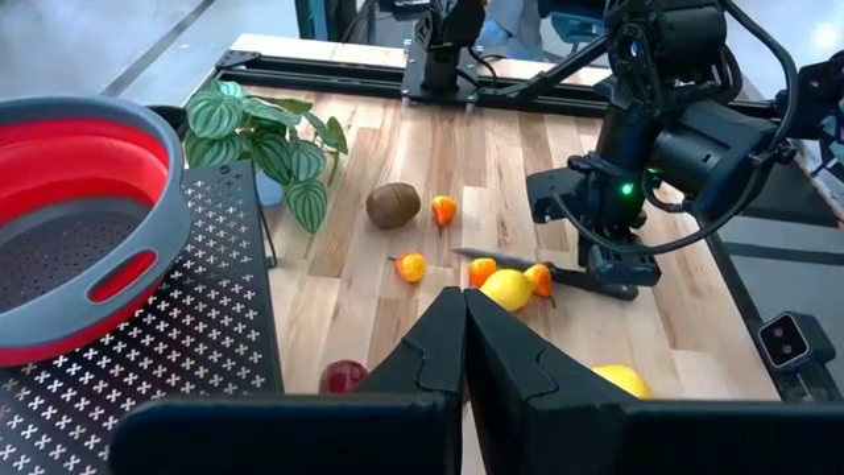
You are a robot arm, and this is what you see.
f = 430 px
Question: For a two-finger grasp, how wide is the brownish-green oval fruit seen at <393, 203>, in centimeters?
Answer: Approximately 6.3 centimeters.

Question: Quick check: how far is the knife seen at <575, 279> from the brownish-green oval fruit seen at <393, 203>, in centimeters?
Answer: Close to 22.5 centimeters.

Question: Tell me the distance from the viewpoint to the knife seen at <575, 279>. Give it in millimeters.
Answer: Roughly 481 millimeters from the viewpoint.

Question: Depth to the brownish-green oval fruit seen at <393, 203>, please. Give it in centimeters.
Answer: The brownish-green oval fruit seen at <393, 203> sits about 50.4 centimeters away.

